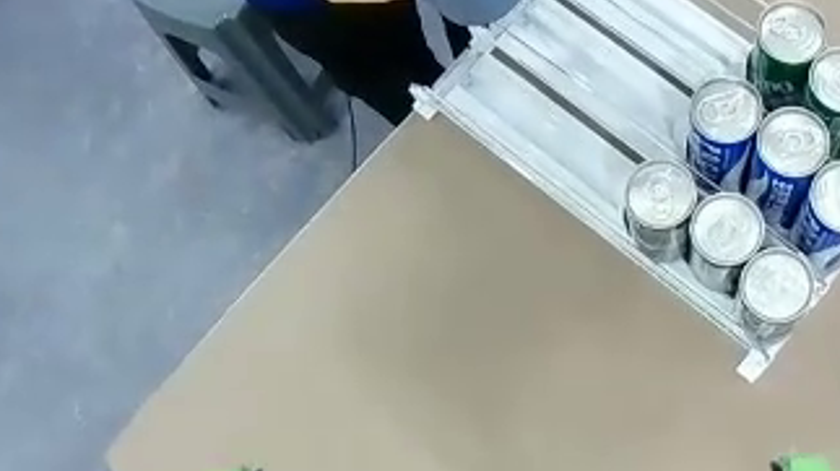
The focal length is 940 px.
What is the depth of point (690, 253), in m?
0.714
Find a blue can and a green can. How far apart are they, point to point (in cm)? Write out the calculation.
Blue can: at (729, 105), depth ≈ 64.3 cm
Green can: at (791, 27), depth ≈ 65.4 cm
Offset across the image ≈ 7.7 cm
Depth offset = 65.4 - 64.3 = 1.1 cm
Straight-line distance = √(offset across the image² + depth offset²) = √(7.7² + 1.1²) = 7.8 cm
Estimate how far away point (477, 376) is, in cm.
75.6
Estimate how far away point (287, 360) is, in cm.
78.3
